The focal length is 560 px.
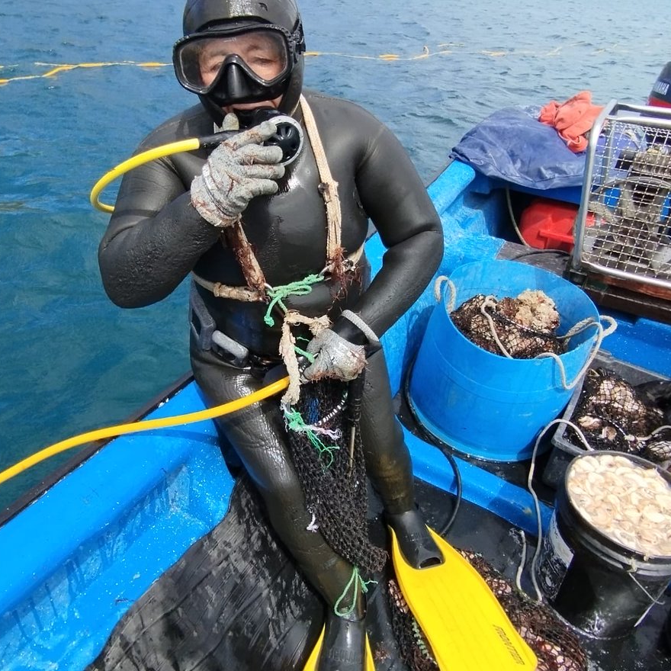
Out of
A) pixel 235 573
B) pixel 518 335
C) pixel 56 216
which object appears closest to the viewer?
pixel 235 573

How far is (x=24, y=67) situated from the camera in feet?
33.9

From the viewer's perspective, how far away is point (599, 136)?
286cm

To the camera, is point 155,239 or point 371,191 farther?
point 371,191

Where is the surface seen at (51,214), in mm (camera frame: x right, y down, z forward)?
(-3319, -1413, 6252)

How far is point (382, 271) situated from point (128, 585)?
55.4 inches

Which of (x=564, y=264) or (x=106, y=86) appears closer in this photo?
(x=564, y=264)

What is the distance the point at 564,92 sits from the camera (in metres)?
13.9

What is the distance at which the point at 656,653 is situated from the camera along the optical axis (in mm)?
2189

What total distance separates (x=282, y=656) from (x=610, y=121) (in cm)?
278

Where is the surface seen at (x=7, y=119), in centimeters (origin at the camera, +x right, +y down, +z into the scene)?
(-515, -339, 831)

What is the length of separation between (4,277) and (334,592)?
16.0 ft

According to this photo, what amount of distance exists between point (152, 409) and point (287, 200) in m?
1.08

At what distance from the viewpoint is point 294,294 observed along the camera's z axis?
196 centimetres

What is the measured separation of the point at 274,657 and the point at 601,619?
3.94 ft

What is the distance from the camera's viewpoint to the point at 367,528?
8.02ft

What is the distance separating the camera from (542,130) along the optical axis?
4420 millimetres

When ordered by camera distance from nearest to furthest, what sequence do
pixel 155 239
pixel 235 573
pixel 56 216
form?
pixel 155 239 < pixel 235 573 < pixel 56 216

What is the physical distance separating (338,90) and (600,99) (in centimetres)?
644

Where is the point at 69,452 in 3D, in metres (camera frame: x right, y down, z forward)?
(-2.20, 0.96, 4.47)

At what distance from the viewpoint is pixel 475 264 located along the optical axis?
313 cm

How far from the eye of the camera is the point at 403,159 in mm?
1967

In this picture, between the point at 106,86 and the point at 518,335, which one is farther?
the point at 106,86
